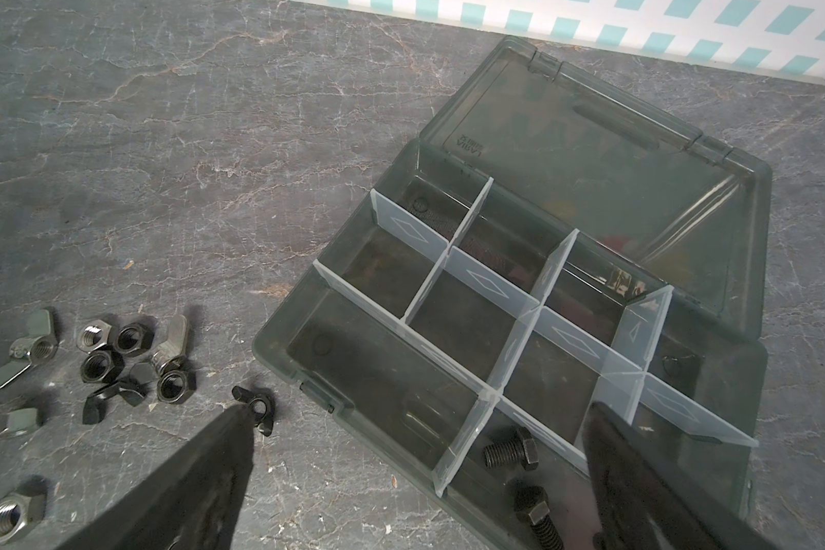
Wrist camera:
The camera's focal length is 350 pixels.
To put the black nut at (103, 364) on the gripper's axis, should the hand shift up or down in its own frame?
down
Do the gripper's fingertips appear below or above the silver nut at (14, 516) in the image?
above
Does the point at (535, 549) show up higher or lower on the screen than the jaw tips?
lower
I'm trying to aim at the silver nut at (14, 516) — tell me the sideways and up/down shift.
left: 10.1 inches, then down: 6.2 inches
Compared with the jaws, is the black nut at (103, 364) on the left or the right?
left
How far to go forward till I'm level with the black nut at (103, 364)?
5.0 inches
